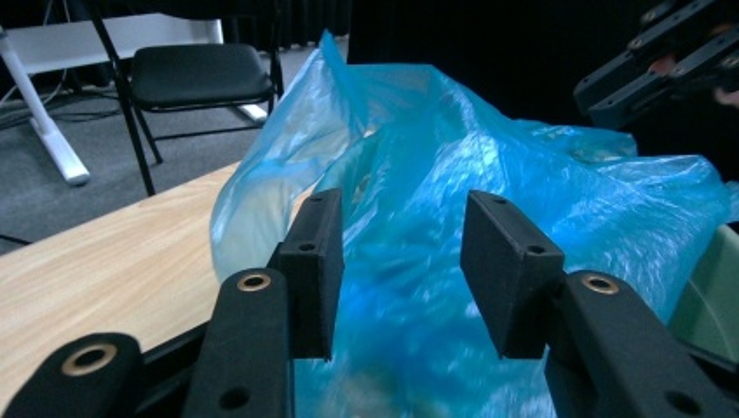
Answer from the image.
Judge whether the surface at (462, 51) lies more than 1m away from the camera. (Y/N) Y.
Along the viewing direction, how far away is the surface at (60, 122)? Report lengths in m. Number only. 1.57
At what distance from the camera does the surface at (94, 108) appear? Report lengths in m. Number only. 1.67
